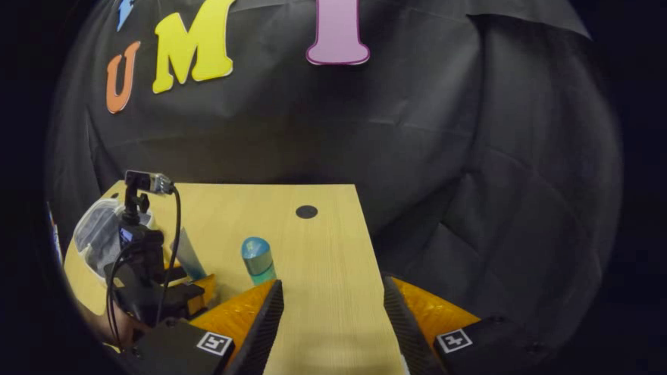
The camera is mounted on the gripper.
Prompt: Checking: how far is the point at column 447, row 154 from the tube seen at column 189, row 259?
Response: 806 mm

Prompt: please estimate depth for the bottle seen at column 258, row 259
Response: 275 mm

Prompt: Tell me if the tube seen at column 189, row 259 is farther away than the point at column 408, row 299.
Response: yep

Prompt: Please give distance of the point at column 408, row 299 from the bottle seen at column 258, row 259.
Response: 211 mm

